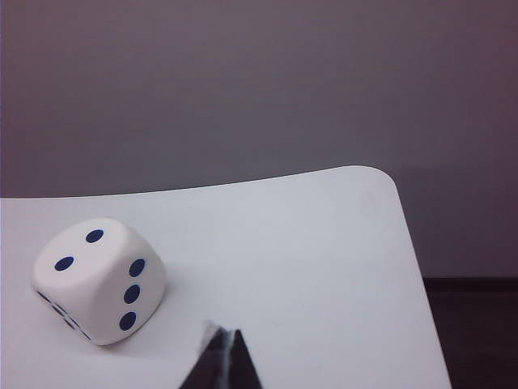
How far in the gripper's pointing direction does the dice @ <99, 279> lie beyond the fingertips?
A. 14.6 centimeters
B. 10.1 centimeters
A
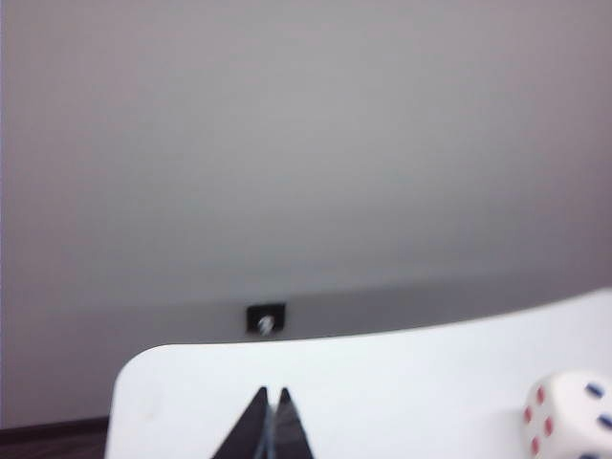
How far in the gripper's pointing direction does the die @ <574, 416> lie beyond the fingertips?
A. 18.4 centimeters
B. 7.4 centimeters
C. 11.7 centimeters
A
